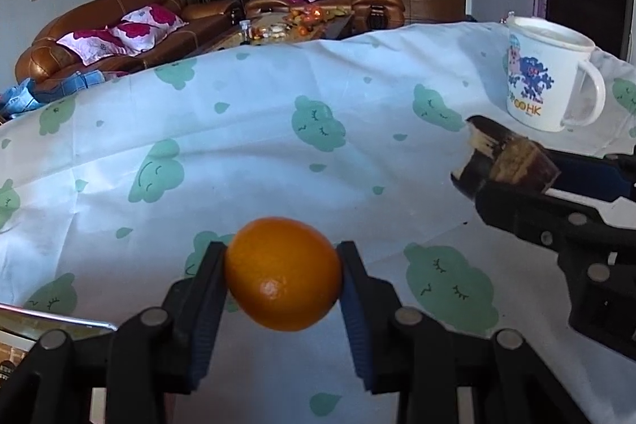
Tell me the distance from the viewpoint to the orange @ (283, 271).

9.5 centimeters

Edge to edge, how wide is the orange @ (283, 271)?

3.7 centimeters

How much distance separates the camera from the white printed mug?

22.6 centimeters

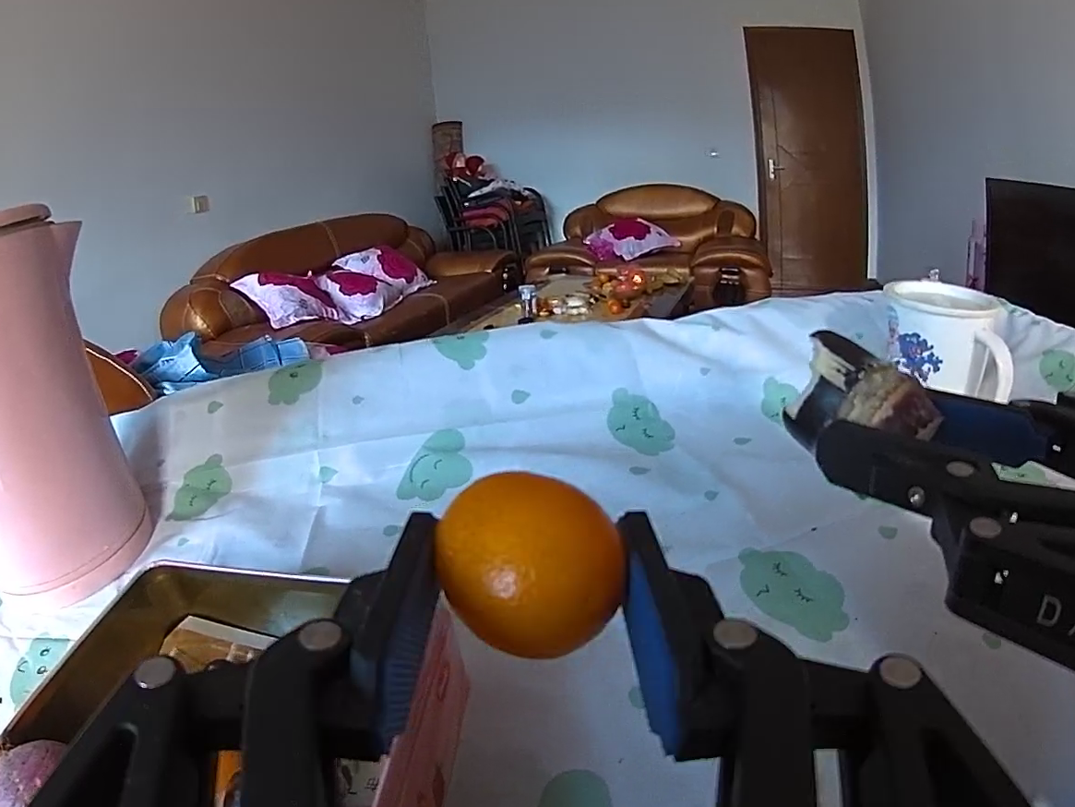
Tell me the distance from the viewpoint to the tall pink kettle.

23.2 centimeters

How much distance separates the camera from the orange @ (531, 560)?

9.6 centimeters

